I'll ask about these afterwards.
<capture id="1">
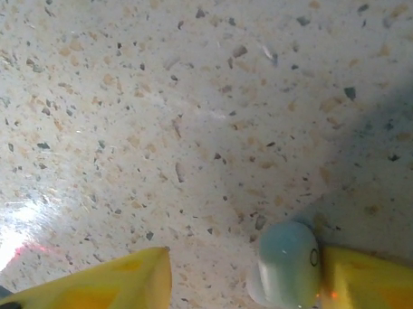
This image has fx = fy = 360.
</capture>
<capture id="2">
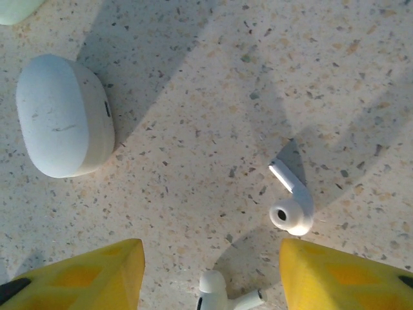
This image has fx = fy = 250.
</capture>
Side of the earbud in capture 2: right.
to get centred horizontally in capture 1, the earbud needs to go left.
